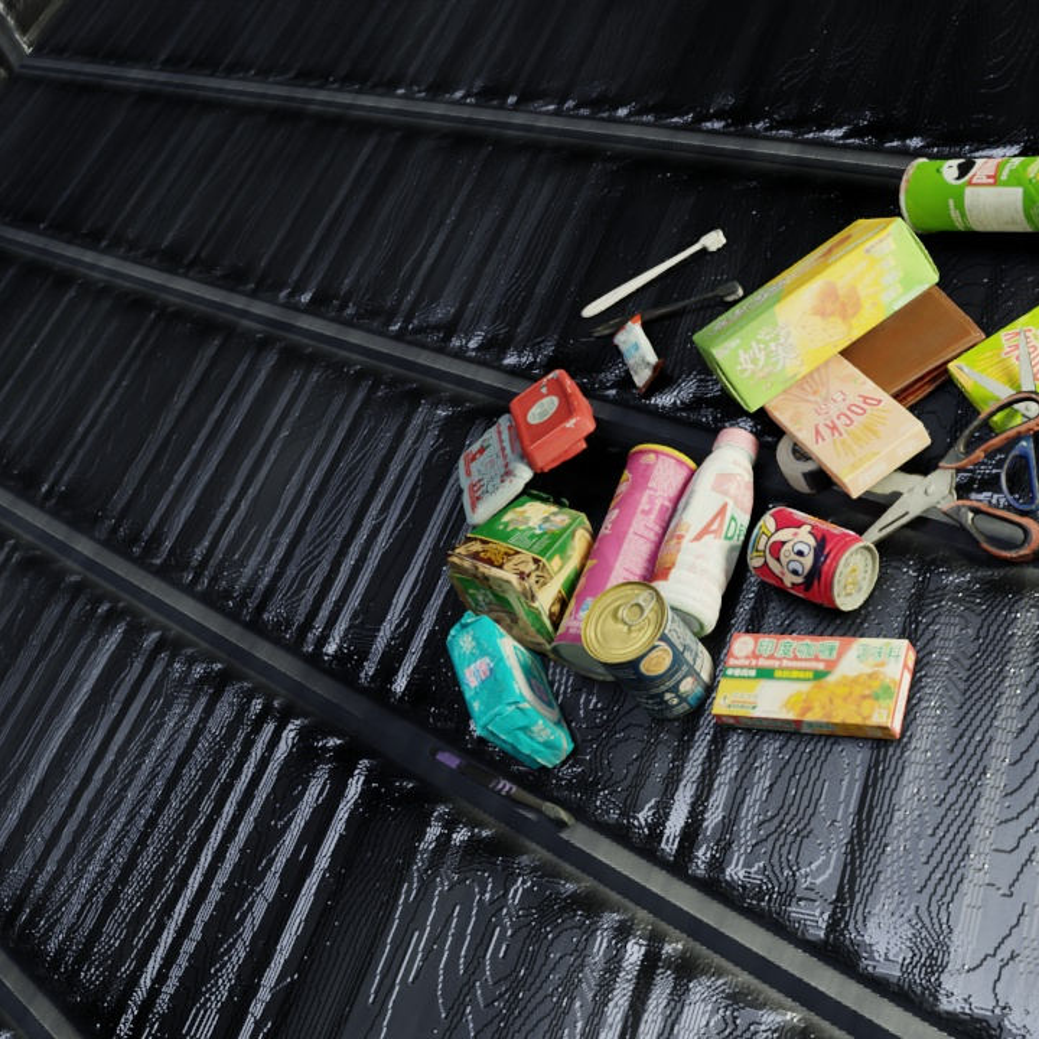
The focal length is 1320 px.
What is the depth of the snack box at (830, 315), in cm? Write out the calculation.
Edges: (717, 379), (919, 238)
Physical size ≈ 22.9 cm
Size in pixels = √((919 − 717)² + (379 − 238)²) = 246 px
Depth = focal length × physical size / size in pixels = 1320 × 22.9 / 246 = 122.9 cm
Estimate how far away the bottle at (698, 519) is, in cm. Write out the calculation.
Edges: (744, 429), (682, 620)
Physical size ≈ 17.9 cm
Size in pixels = √((744 − 682)² + (620 − 429)²) = 201 px
Depth = focal length × physical size / size in pixels = 1320 × 17.9 / 201 = 117.6 cm
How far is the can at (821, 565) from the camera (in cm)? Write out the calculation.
Edges: (752, 535), (875, 583)
Physical size ≈ 11.1 cm
Size in pixels = √((875 − 752)² + (583 − 535)²) = 132 px
Depth = focal length × physical size / size in pixels = 1320 × 11.1 / 132 = 111.0 cm
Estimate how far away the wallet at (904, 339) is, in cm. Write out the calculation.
Edges: (873, 381), (960, 308)
Physical size ≈ 10.5 cm
Size in pixels = √((960 − 873)² + (381 − 308)²) = 114 px
Depth = focal length × physical size / size in pixels = 1320 × 10.5 / 114 = 121.6 cm
